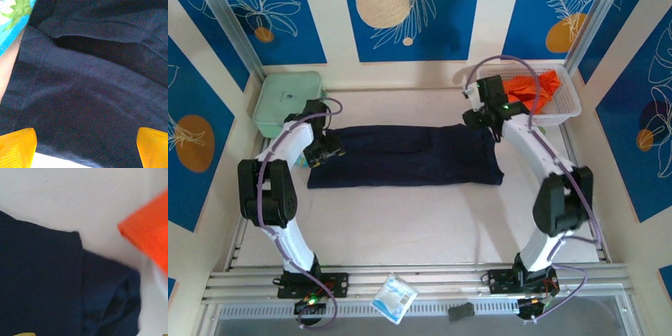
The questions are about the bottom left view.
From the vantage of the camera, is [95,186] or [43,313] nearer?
[43,313]

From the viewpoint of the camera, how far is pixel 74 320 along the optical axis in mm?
263

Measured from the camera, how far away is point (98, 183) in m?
0.327

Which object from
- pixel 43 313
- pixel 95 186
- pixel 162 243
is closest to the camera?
pixel 162 243

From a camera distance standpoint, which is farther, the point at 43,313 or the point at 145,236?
the point at 43,313

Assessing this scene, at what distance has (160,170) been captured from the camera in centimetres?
35.7

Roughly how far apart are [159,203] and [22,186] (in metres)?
0.182

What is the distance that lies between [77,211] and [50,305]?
13.1 centimetres

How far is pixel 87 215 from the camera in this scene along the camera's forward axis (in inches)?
12.24

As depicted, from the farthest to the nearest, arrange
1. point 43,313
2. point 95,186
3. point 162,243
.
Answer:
point 95,186, point 43,313, point 162,243

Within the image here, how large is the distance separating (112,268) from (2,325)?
0.141 meters

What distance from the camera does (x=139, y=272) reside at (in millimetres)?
272

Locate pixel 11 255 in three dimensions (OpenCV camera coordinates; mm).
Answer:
(-85, 4, 271)

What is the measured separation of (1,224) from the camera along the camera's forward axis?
0.909ft

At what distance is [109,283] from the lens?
0.265 meters

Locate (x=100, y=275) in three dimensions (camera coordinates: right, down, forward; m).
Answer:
(0.020, 0.029, 0.271)

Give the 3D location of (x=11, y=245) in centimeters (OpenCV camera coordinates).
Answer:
(-8.6, -0.8, 27.4)

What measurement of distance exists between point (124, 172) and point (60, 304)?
21.6 cm

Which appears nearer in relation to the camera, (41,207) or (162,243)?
(162,243)

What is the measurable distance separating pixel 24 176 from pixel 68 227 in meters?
0.090

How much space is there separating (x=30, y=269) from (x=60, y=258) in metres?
0.039

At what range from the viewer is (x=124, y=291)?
274 mm

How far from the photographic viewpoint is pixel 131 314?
10.91 inches
